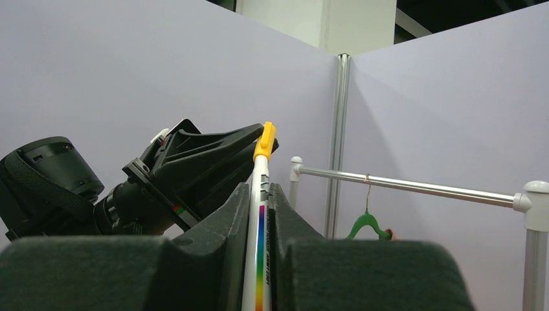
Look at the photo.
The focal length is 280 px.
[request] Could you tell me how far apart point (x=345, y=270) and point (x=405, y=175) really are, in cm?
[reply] 81.6cm.
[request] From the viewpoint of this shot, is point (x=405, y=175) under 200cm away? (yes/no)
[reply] Yes.
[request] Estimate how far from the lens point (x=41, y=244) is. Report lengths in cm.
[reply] 3.4cm.
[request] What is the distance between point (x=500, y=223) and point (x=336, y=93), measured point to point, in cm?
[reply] 57.4cm.
